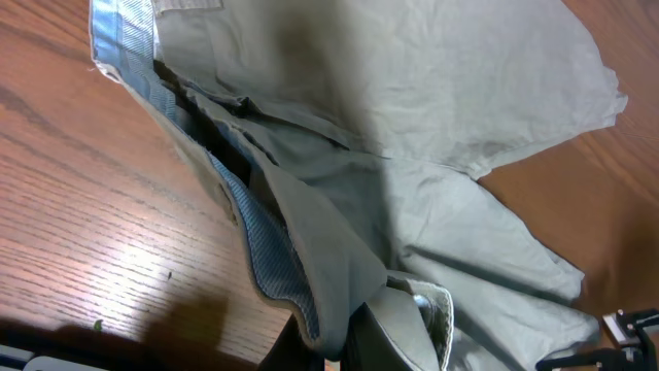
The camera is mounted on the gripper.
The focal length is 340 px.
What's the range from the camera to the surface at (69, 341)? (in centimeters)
25.5 cm
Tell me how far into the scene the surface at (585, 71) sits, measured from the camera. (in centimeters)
42.3 cm
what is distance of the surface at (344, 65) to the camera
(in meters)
0.318 m
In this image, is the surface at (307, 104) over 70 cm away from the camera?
No
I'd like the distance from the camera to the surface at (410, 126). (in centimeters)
34.4 cm
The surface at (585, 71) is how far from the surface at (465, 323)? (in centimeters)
35.0 cm
